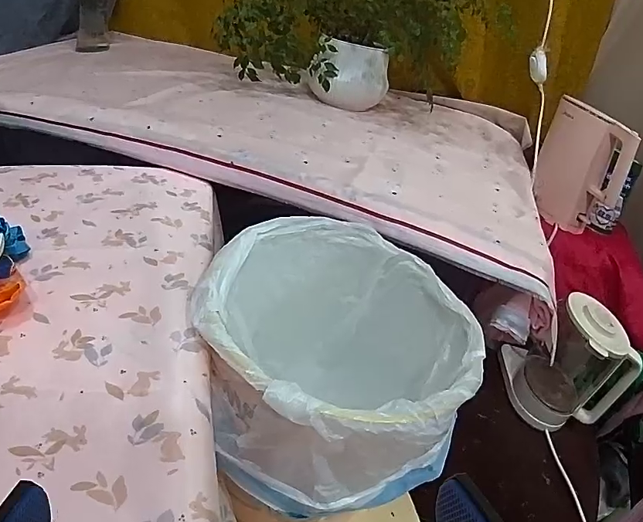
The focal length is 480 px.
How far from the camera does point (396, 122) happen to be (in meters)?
0.917

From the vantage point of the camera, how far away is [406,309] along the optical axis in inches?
19.84

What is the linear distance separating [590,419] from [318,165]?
64.1cm

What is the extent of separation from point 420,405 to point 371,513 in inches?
10.73

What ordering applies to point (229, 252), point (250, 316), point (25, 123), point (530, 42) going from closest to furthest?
point (229, 252) → point (250, 316) → point (25, 123) → point (530, 42)

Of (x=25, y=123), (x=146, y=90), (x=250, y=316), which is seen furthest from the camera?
(x=146, y=90)

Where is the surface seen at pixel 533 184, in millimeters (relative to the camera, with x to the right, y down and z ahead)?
(407, -160, 854)

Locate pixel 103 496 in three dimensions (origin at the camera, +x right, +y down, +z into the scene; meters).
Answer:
(-0.123, 0.131, 0.228)

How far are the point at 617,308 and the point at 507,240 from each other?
426 mm

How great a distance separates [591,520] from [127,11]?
65.20 inches

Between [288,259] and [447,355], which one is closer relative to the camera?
[447,355]

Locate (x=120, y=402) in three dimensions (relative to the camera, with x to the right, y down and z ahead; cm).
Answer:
(-13.1, 9.1, 28.6)

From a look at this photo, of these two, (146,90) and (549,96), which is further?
(549,96)

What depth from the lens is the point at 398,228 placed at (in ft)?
1.794

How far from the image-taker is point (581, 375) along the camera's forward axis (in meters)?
0.732

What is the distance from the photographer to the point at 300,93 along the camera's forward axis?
948mm

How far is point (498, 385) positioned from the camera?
804mm

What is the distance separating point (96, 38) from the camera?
3.728ft

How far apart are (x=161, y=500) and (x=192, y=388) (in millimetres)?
88

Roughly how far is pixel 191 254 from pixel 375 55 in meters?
0.614

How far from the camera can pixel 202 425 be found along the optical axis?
28.7 centimetres

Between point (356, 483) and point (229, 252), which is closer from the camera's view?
point (356, 483)

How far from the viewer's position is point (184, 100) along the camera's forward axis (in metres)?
0.772
